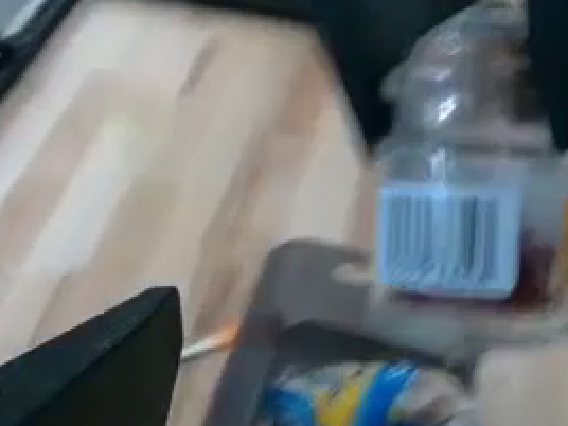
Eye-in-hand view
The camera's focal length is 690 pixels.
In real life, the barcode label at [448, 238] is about 2.5 centimeters long.
